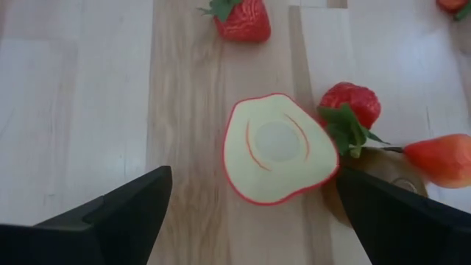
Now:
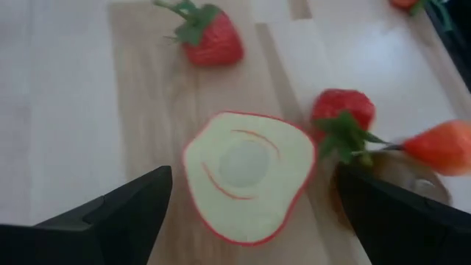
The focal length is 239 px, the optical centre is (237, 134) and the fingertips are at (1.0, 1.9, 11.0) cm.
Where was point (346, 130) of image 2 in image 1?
[348, 124]
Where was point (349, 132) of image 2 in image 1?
[350, 125]
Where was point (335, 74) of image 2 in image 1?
[356, 68]
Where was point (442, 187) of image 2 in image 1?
[425, 191]
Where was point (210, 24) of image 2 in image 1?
[241, 2]
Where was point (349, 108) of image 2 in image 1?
[354, 103]
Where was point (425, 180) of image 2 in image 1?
[408, 182]
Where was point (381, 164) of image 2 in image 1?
[371, 160]
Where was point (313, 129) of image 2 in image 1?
[318, 117]
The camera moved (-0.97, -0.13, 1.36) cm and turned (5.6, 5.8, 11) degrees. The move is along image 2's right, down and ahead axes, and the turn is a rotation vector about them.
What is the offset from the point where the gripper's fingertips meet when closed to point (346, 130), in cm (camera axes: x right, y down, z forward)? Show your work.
In image 1: (348, 124)
Lens distortion: small
With the camera's turn undone = (348, 124) rotated by (-5.6, -5.8, -11) degrees = (318, 129)
Shift in x = 318 - 346 = -28 px
Pixels from centre = 318 - 237 = 81 px
Depth = (focal length * move right - pixels from centre * move ahead) / shift = (239 * (-0.97) - 81 * 1.36) / (-28) = (-231.83 - 110.16) / (-28) = -341.99 / (-28) = 12.2 cm
Right of the camera = (x - centre x) * depth / focal length = (346 - 237) * 12.2 / 239 = 5.6 cm
Down from the camera = (y - centre y) * depth / focal length = (130 - 134) * 12.2 / 239 = -0.2 cm
From the fingertips = (right, down, depth) - fingertips = (5.6, -0.2, 12.2) - (1.0, 1.9, 11.0) = (4.6, -2.1, 1.2) cm
Between the fingers? no
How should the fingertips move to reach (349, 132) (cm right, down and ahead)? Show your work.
In image 1: (350, 125)
Lens distortion: small
With the camera's turn undone = (350, 125) rotated by (-5.6, -5.8, -11) degrees = (320, 130)
Shift in x = 320 - 349 = -29 px
Pixels from centre = 320 - 237 = 83 px
Depth = (focal length * move right - pixels from centre * move ahead) / shift = (239 * (-0.97) - 83 * 1.36) / (-29) = (-231.83 - 112.88) / (-29) = -344.71 / (-29) = 11.9 cm
Right of the camera = (x - centre x) * depth / focal length = (349 - 237) * 11.9 / 239 = 5.6 cm
Down from the camera = (y - centre y) * depth / focal length = (132 - 134) * 11.9 / 239 = -0.1 cm
From the fingertips = (right, down, depth) - fingertips = (5.6, -0.1, 11.9) - (1.0, 1.9, 11.0) = (4.6, -2.0, 0.9) cm
Between the fingers? no
